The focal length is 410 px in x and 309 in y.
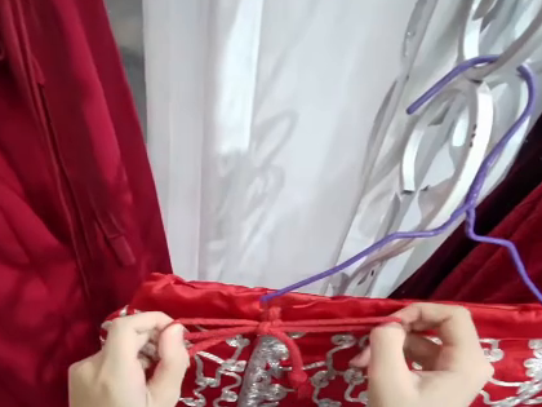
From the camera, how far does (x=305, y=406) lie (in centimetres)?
27.3

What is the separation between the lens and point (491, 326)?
0.262m

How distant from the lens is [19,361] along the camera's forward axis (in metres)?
0.346

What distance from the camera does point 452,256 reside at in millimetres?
540

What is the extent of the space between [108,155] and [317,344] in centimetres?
29.1

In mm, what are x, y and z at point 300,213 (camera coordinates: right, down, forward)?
(47, 26, 683)

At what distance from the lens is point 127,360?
0.194m

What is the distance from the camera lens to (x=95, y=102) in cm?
38.2

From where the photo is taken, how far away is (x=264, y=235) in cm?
69.8

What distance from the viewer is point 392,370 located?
0.666ft

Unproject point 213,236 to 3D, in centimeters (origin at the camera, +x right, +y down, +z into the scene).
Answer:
(-8.5, 6.7, 60.7)

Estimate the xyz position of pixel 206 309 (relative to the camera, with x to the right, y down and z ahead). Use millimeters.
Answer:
(-39, 83, 230)

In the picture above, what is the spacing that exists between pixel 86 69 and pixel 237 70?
0.187 metres

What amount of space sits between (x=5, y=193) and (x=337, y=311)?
9.74 inches

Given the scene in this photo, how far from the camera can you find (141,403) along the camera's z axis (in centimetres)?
19.1
